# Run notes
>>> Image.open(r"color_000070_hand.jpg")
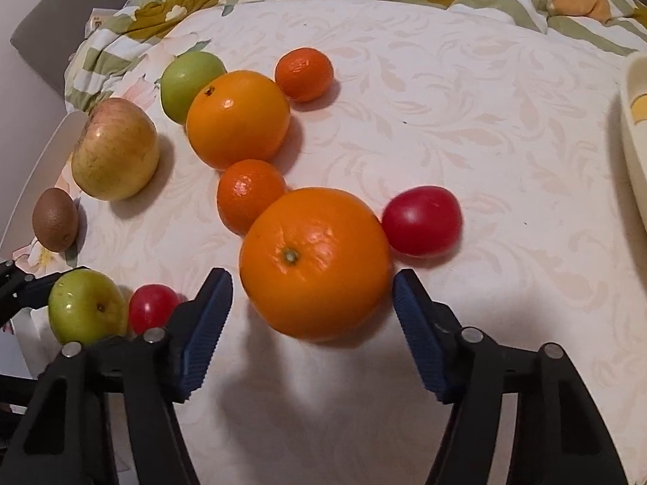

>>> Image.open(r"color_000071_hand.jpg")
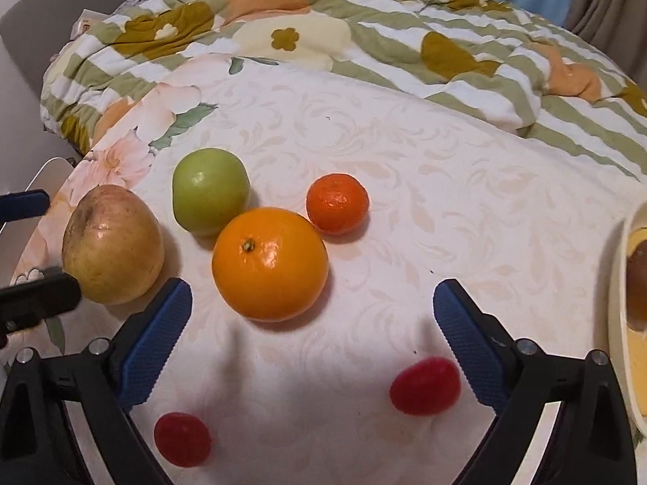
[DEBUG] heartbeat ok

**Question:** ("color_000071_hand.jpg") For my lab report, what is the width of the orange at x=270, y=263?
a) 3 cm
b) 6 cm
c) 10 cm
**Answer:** b)

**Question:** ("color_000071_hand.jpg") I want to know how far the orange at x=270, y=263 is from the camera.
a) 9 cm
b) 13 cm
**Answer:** b)

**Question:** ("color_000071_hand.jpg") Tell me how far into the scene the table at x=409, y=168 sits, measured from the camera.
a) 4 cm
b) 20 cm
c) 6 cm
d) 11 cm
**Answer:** b)

